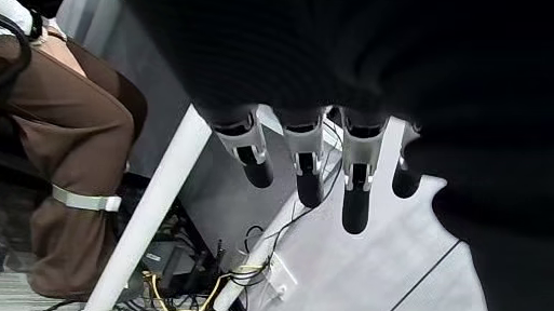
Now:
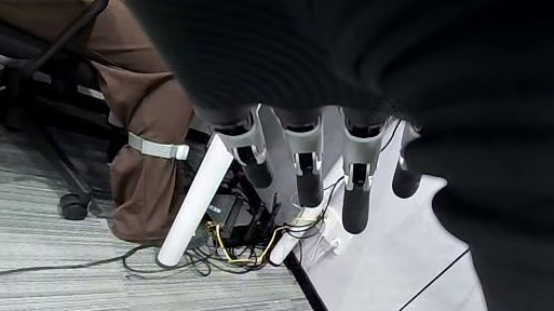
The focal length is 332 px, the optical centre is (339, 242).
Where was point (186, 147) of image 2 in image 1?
[117, 198]
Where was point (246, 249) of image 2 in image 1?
[187, 299]
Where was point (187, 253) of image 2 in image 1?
[117, 307]
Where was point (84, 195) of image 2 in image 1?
[0, 250]
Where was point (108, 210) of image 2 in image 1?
[28, 263]
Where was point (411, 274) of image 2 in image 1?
out of view
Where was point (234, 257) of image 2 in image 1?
[173, 308]
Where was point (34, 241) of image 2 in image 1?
out of view
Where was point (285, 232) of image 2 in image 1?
[230, 280]
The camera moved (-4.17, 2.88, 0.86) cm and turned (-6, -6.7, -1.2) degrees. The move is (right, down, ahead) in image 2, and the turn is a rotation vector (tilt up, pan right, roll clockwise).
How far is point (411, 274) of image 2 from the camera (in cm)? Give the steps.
Same point in image 1: out of view, so can't triangulate
Estimated depth ≈ 86.7 cm
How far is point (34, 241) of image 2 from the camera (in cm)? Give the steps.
Same point in image 1: out of view, so can't triangulate
Estimated depth ≈ 65.7 cm
